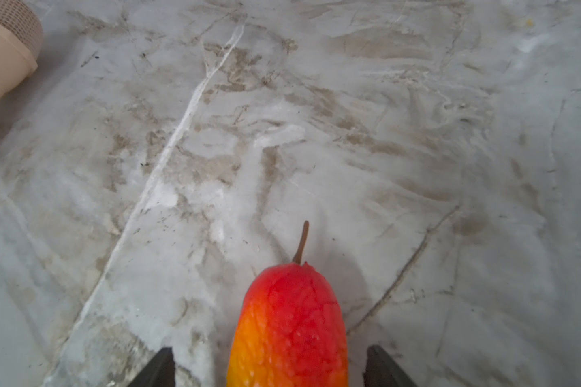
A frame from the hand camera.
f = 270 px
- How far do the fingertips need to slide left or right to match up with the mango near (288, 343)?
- 0.6 cm right to line up with the mango near (288, 343).
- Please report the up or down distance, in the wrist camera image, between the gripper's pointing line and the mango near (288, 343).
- Just 1.5 cm up.
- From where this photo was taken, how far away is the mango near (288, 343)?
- 8.3 cm or so.
